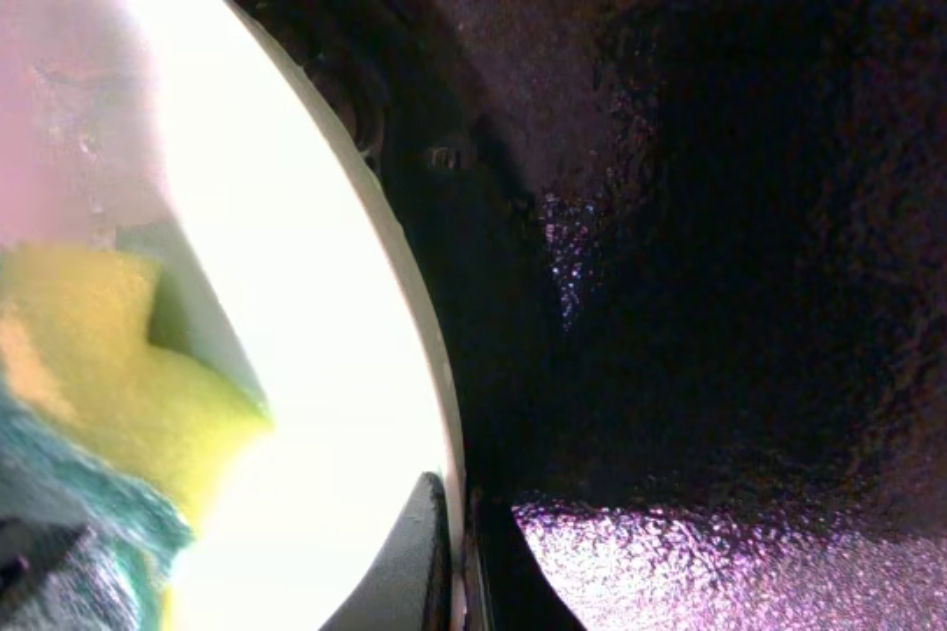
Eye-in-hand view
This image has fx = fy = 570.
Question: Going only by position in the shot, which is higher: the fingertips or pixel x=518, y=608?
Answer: the fingertips

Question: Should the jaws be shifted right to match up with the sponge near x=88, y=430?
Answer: no

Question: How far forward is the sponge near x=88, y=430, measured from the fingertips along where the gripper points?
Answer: 1.0 cm

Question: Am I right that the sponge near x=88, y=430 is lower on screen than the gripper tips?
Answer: no

